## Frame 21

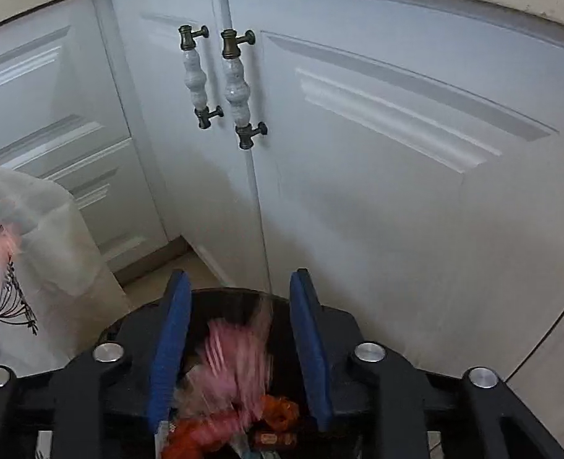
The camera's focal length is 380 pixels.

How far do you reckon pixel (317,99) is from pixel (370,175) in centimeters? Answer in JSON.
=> {"result_cm": 7.3}
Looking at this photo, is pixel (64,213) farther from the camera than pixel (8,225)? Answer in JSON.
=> {"result": true}
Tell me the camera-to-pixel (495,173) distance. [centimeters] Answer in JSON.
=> {"result_cm": 19.3}
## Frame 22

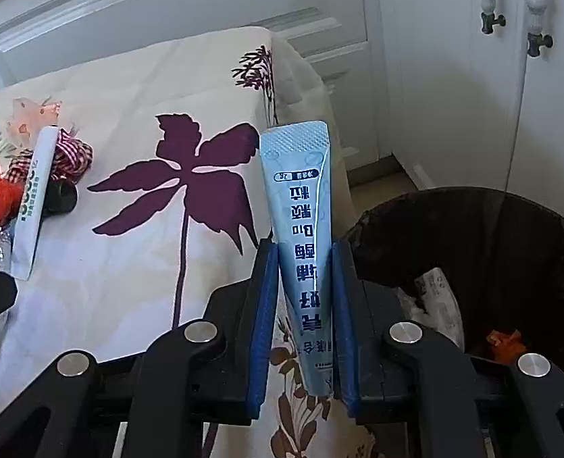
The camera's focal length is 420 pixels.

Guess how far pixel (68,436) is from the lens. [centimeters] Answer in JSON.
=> {"result_cm": 5.7}
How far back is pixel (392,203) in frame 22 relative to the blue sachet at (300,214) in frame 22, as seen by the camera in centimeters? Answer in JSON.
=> {"result_cm": 30.2}
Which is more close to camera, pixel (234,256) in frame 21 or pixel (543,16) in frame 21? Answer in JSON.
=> {"result": "pixel (543,16) in frame 21"}
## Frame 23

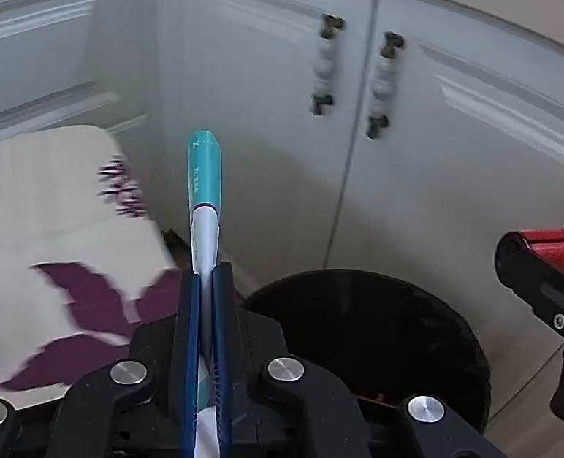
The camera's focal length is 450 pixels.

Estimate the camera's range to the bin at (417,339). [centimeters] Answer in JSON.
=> {"result_cm": 50.1}
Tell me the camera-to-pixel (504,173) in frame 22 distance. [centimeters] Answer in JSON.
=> {"result_cm": 53.0}
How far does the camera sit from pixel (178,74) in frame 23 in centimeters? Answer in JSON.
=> {"result_cm": 71.1}
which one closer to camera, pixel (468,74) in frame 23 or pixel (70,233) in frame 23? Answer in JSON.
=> {"result": "pixel (70,233) in frame 23"}
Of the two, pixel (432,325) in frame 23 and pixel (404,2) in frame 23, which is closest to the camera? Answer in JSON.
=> {"result": "pixel (404,2) in frame 23"}
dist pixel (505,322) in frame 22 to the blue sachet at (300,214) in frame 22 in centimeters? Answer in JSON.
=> {"result_cm": 42.6}
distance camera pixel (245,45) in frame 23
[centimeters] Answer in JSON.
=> {"result_cm": 57.4}
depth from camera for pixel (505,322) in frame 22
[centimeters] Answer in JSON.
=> {"result_cm": 44.3}
